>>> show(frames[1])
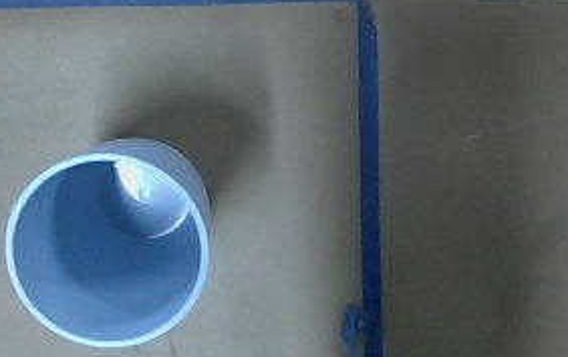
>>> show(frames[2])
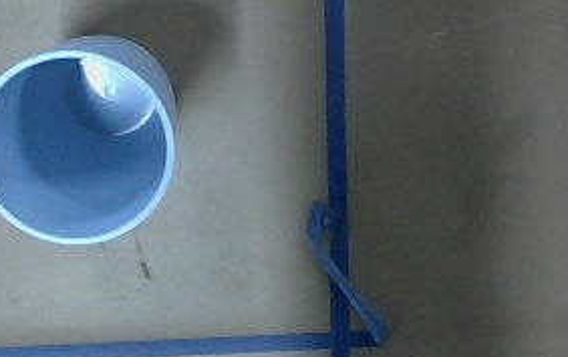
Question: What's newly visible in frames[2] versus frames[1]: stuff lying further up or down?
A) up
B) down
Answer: B)

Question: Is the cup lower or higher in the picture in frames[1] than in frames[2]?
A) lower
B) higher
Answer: A)

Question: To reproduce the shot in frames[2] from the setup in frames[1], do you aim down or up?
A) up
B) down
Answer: B)

